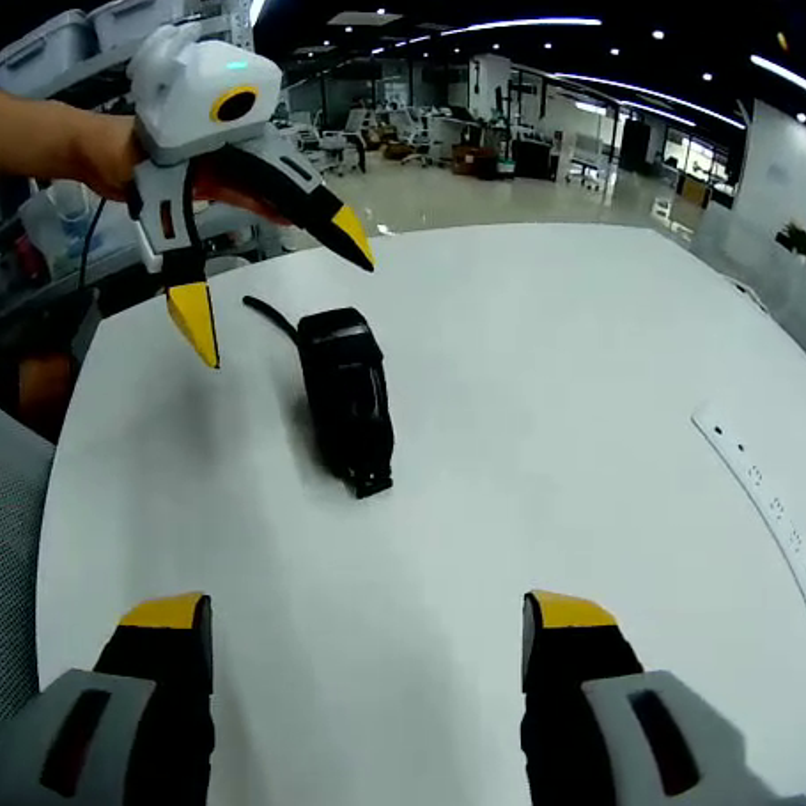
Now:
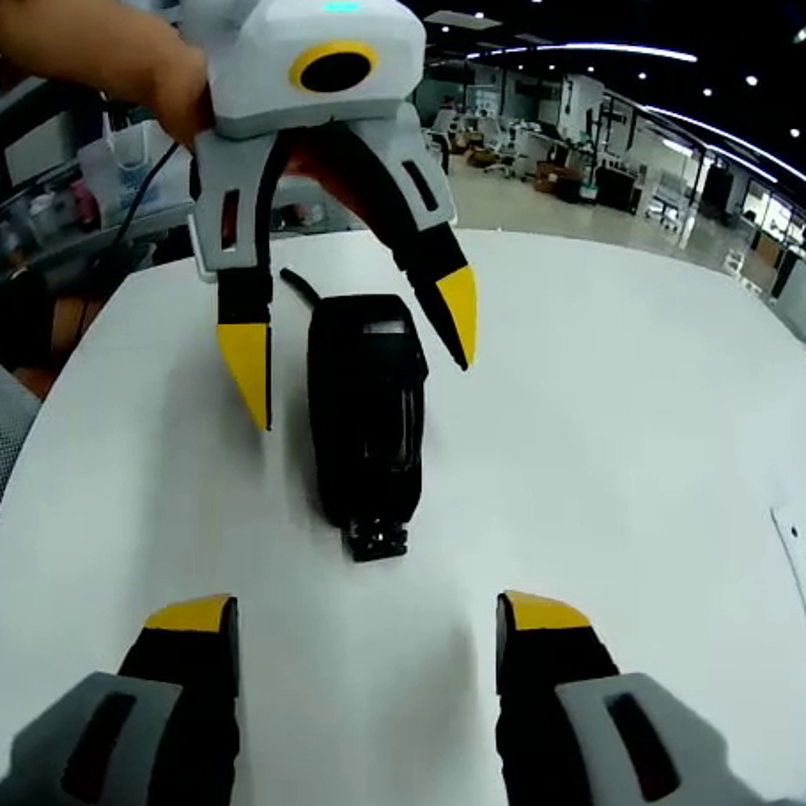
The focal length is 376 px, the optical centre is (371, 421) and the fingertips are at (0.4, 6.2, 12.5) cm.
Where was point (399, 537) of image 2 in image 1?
[386, 472]
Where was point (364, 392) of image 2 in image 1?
[342, 376]
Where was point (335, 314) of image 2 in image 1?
[307, 329]
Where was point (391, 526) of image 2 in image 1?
[379, 467]
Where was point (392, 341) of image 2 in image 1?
[355, 339]
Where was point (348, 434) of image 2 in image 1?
[337, 406]
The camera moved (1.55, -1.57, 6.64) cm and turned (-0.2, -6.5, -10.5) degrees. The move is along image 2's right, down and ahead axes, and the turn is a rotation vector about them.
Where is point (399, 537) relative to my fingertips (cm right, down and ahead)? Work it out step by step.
In image 1: (386, 472)
Lens distortion: too large to triangulate
Depth by eye ≈ 15.8 cm
Right of the camera ≈ 1.2 cm
Down from the camera ≈ 5.1 cm
From the fingertips = (right, down, depth) − fingertips = (1.2, 5.1, 15.8) − (0.4, 6.2, 12.5) = (0.8, -1.1, 3.3) cm
Would closing now pinch that exact spot? no
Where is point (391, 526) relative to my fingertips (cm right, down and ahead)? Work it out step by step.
In image 1: (379, 467)
Lens distortion: small
With the camera's turn undone = (379, 467) rotated by (0.2, 6.5, 10.5) degrees = (413, 471)
Disparity in y = 471 − 526 = -55 px
Pixels from centre = 471 − 421 = 50 px
Depth = (focal length × move down − pixels from centre × move ahead) / disparity = (376 × (-1.57) − 50 × 6.64) / (-55) = (-590.32 − 332) / (-55) = -922.32 / (-55) = 16.8 cm
Right of the camera ≈ 0.9 cm
Down from the camera ≈ 4.9 cm
From the fingertips = (right, down, depth) − fingertips = (0.9, 4.9, 16.8) − (0.4, 6.2, 12.5) = (0.5, -1.3, 4.3) cm
Would closing now pinch that exact spot? no
